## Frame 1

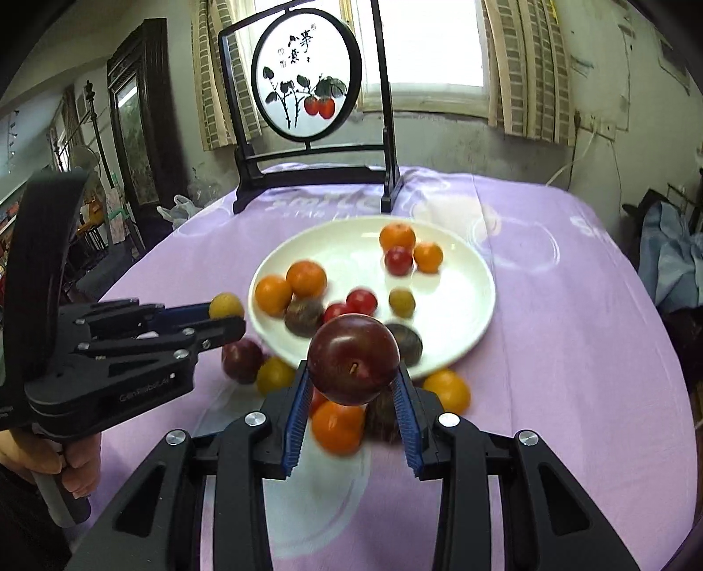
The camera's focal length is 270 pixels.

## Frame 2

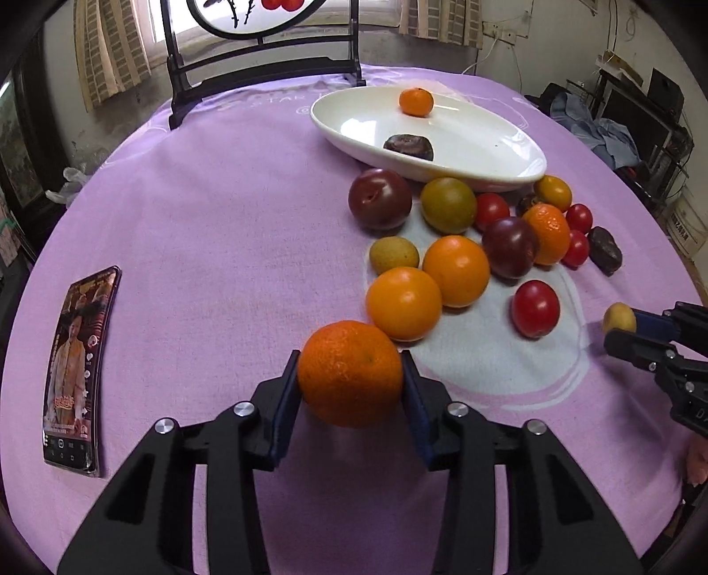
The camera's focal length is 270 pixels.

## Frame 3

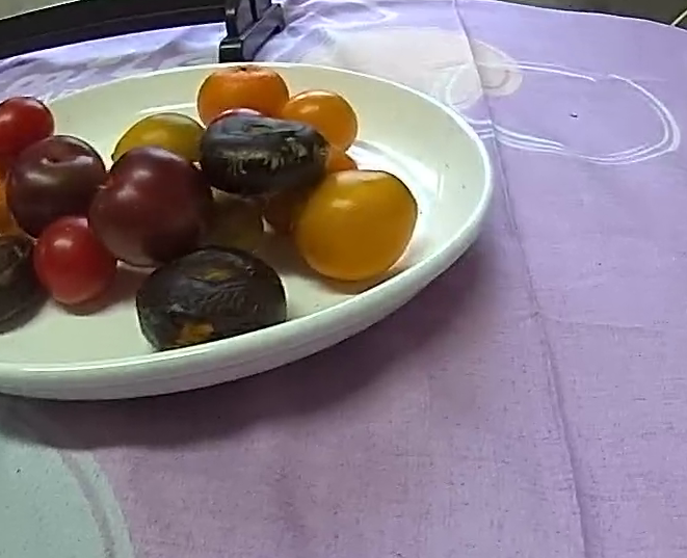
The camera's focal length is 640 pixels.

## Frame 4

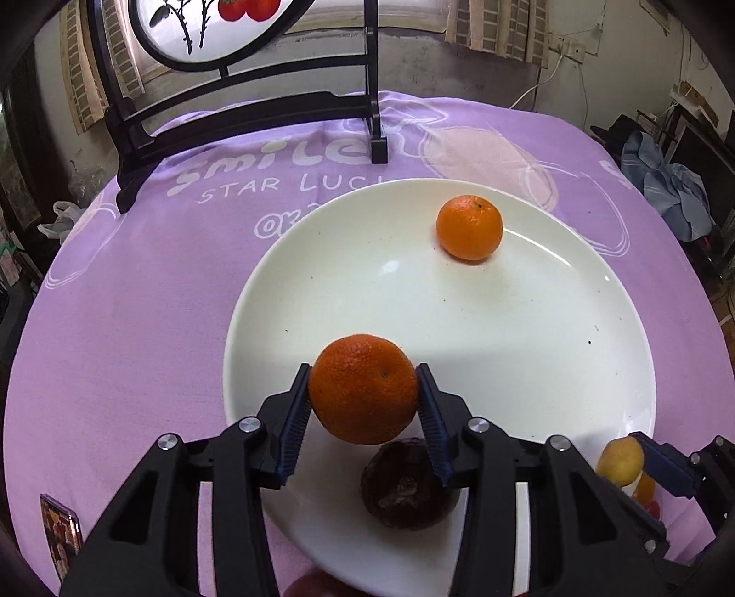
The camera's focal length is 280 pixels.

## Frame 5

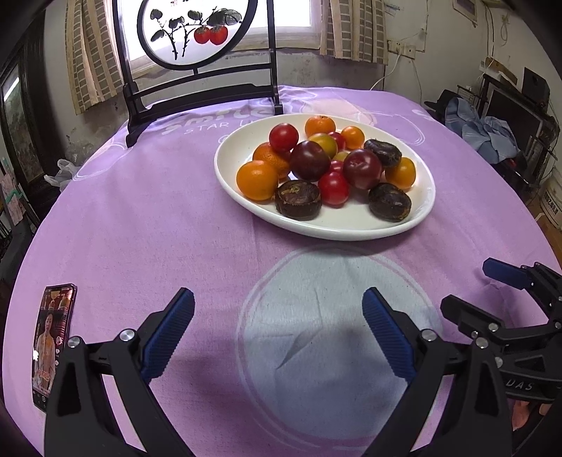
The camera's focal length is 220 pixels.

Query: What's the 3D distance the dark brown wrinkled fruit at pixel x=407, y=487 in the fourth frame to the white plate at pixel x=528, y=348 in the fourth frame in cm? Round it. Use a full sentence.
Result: The 3D distance between the dark brown wrinkled fruit at pixel x=407, y=487 in the fourth frame and the white plate at pixel x=528, y=348 in the fourth frame comes to 11 cm.
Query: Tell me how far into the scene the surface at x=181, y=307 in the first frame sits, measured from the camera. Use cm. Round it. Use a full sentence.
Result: The surface at x=181, y=307 in the first frame sits 16 cm from the camera.
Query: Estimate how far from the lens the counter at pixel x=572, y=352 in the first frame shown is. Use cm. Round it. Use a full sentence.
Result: The scene depth at the counter at pixel x=572, y=352 in the first frame shown is 19 cm.
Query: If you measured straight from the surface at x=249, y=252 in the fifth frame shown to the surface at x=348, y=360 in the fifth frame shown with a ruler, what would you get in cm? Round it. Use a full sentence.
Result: The Euclidean distance from the surface at x=249, y=252 in the fifth frame shown to the surface at x=348, y=360 in the fifth frame shown measures 12 cm.
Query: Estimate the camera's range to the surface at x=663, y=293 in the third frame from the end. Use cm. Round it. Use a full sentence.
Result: The surface at x=663, y=293 in the third frame from the end has a depth from the camera of 22 cm.
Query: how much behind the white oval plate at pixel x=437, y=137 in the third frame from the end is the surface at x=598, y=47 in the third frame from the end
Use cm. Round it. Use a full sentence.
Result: Seen from the camera, the surface at x=598, y=47 in the third frame from the end lies further off than the white oval plate at pixel x=437, y=137 in the third frame from the end by about 18 cm.
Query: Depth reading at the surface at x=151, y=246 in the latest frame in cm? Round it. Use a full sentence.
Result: The surface at x=151, y=246 in the latest frame sits 19 cm from the camera.
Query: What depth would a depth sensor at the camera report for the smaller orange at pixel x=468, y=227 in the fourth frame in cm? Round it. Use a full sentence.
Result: The distance between the lens and the smaller orange at pixel x=468, y=227 in the fourth frame is 16 cm.
